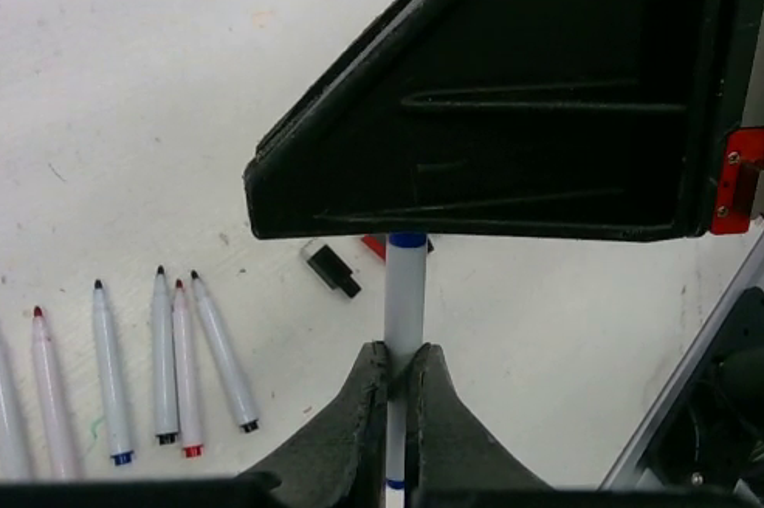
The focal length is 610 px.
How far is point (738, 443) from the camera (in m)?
0.429
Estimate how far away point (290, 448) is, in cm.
8.4
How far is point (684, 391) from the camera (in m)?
0.443
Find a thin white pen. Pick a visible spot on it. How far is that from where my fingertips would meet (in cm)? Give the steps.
Where the fingertips would meet: pixel (414, 354), depth ≈ 14.8 cm
Thin white pen: pixel (106, 343), depth ≈ 28.5 cm
Forward = object depth - fingertip depth = 28.5 - 14.8 = 13.7 cm
Right of the fingertips ≈ -15.4 cm
Down from the fingertips ≈ 1.8 cm
Straight-line distance = √(forward² + right² + down²) = √(13.7² + (-15.4)² + 1.8²) = 20.7 cm
